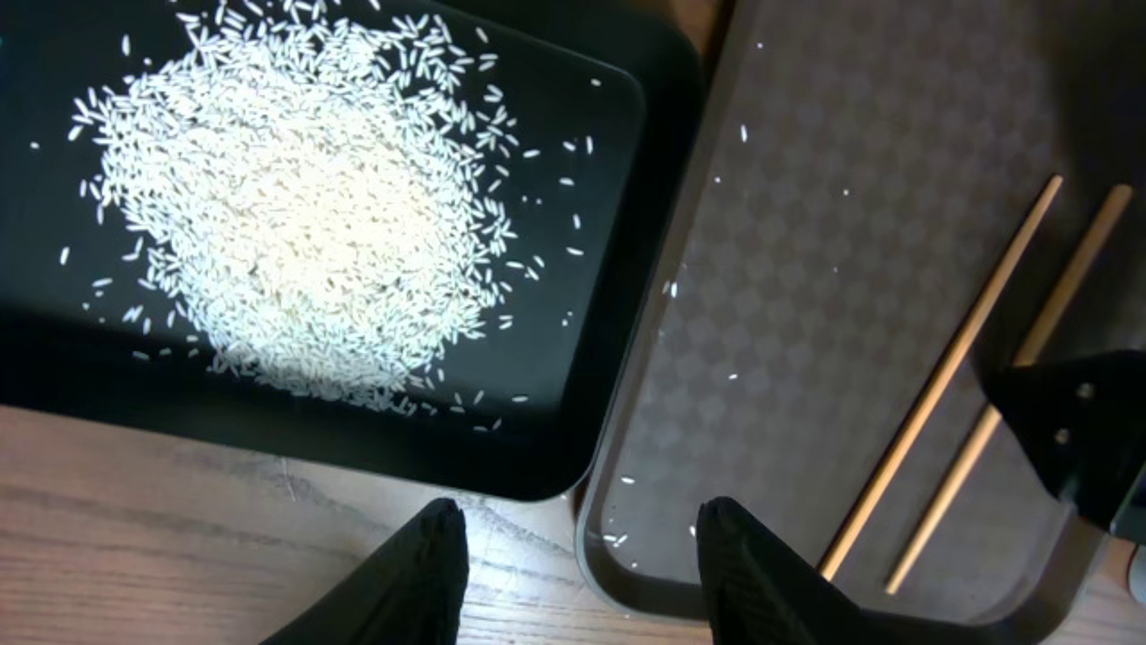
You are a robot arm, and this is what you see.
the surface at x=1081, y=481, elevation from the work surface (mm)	79
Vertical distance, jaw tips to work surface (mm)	163
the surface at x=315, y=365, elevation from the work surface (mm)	0
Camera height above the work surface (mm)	247
